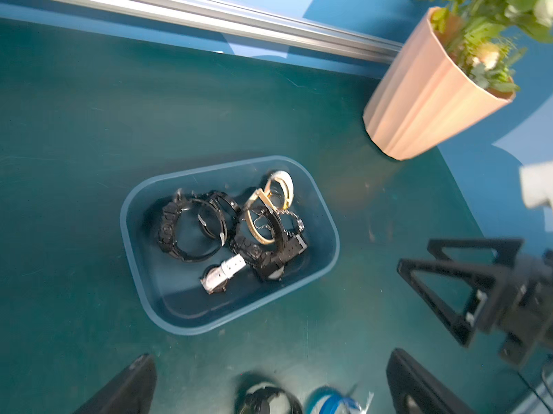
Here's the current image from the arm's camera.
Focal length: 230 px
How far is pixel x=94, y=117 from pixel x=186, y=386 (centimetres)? 33.0 centimetres
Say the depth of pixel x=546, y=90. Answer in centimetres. 45.8 centimetres
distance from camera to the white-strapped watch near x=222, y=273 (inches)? 9.6 inches
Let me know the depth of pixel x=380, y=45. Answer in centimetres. 50.8 centimetres
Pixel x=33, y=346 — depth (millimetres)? 206 millimetres
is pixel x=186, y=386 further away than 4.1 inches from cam yes
